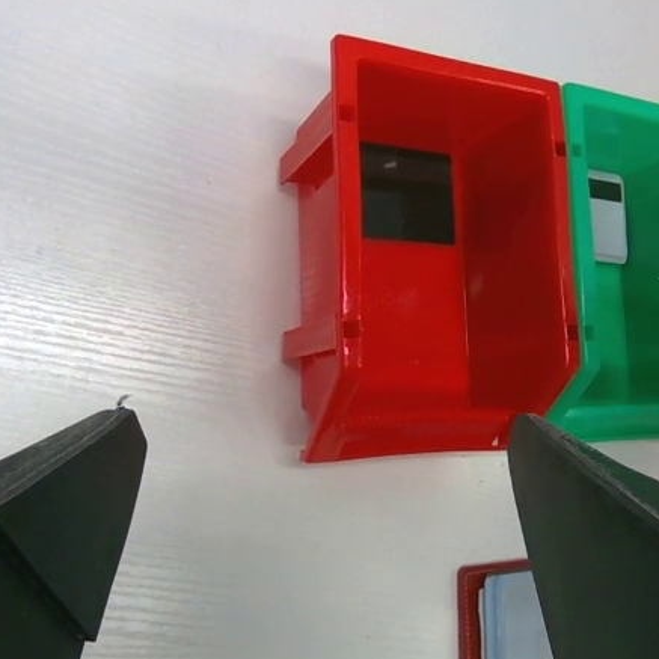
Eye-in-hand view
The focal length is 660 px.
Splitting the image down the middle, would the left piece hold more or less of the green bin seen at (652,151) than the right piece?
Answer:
Less.
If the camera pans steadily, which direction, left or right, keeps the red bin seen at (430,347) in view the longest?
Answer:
Right.
